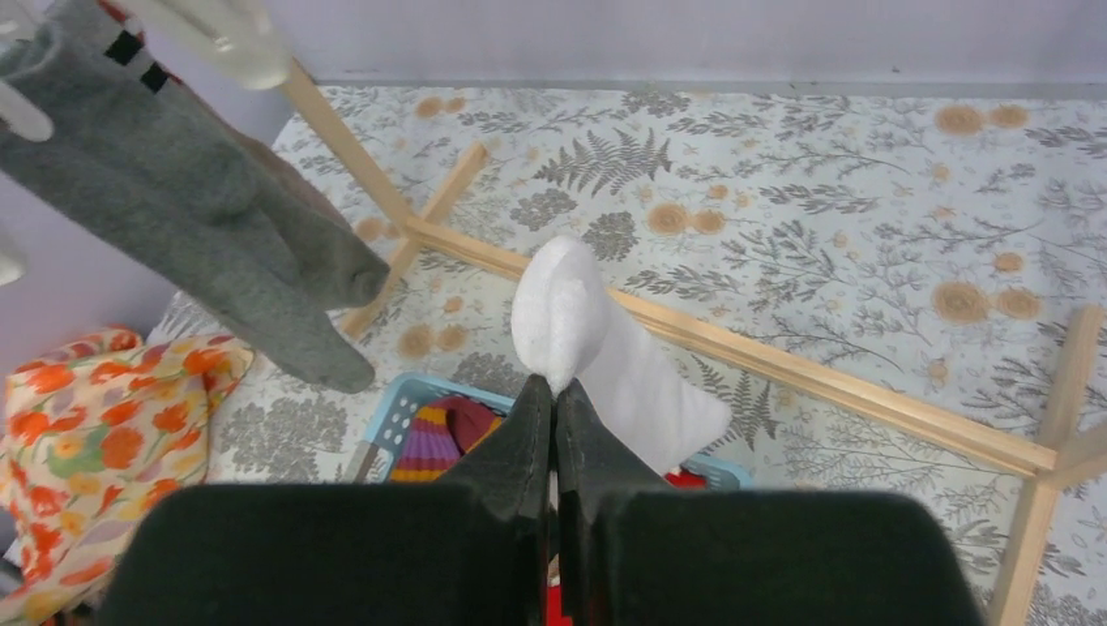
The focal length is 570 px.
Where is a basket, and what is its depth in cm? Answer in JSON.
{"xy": [413, 390], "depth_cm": 47.5}
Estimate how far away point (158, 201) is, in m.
0.293
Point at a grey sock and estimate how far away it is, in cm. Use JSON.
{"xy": [140, 168], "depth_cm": 28.6}
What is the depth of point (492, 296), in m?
0.587
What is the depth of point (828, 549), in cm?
3.1
